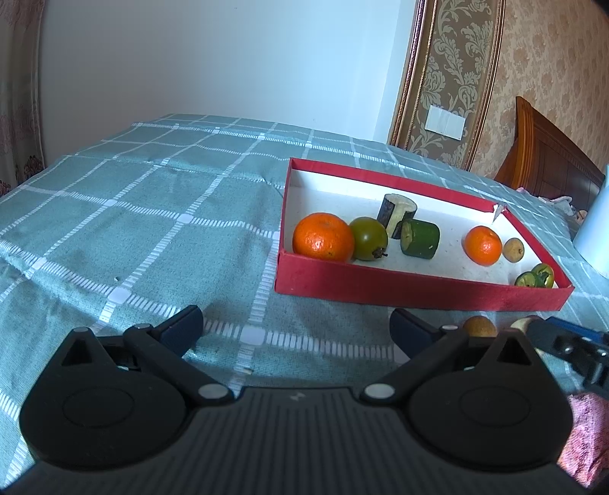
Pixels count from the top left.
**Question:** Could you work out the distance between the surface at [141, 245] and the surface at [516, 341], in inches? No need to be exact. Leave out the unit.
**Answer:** 9

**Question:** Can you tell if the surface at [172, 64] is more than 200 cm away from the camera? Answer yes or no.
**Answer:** no

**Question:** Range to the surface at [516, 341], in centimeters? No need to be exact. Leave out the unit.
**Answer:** 8

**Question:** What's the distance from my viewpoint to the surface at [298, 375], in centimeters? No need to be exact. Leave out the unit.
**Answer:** 13

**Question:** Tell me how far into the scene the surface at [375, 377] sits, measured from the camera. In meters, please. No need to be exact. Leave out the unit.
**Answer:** 0.14

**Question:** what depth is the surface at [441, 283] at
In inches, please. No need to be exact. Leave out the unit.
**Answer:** 7

